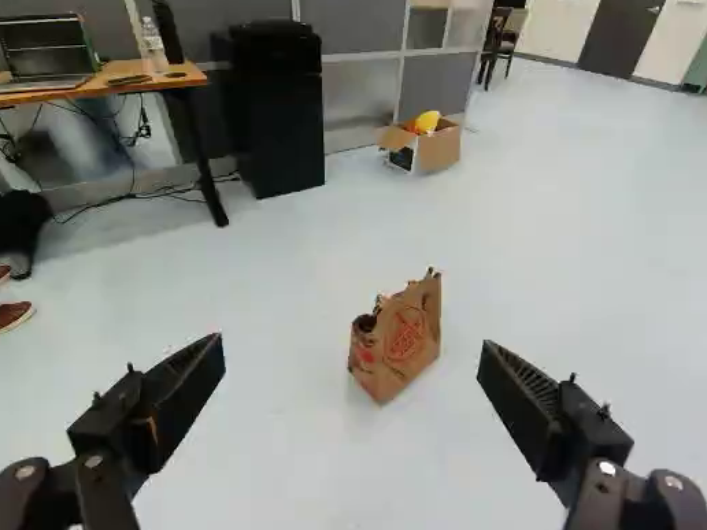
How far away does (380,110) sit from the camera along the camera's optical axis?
2.540 metres

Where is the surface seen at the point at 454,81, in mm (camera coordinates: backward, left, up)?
(-2780, -845, 1550)

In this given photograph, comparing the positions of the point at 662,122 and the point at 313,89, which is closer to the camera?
the point at 313,89

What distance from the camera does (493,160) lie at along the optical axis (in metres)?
2.552

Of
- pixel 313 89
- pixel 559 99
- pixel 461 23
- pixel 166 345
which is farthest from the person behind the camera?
pixel 559 99

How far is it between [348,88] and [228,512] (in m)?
2.398

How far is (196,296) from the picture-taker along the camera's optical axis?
135.8 cm

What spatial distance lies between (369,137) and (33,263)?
2.222m

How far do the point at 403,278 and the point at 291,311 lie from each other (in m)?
0.517

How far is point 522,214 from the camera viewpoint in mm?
1945

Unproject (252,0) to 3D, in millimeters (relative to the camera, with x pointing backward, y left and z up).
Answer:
(-1704, 527, 1382)

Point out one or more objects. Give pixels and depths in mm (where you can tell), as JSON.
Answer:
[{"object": "black cabinet", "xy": [282, 134], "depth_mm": 1799}, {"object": "open brown box", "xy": [439, 149], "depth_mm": 2254}, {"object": "pale blue-grey floor", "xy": [271, 258], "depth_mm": 1558}, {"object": "upright brown paper bag", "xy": [396, 343], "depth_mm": 976}, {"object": "desk", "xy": [119, 71]}]

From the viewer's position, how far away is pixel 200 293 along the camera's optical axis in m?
1.365

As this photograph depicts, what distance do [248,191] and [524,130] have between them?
267.6 cm

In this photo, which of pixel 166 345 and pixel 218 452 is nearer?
pixel 218 452

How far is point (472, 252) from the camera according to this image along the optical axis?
1.637 metres

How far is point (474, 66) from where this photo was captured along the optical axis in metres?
2.793

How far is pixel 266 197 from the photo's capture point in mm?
1987
